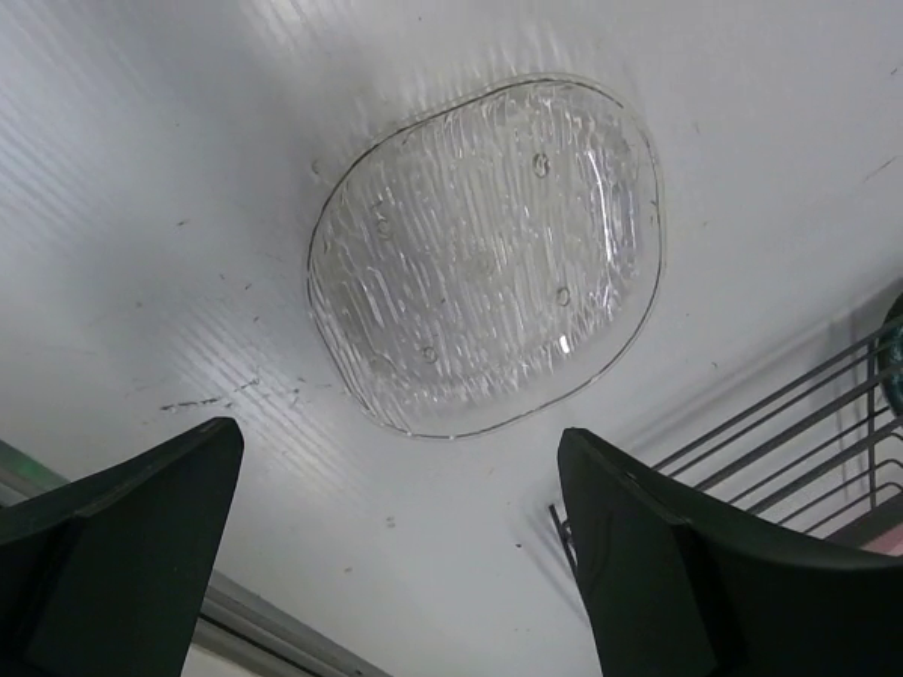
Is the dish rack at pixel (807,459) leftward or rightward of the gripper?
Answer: Right
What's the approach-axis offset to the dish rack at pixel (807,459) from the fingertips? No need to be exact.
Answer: 13 cm
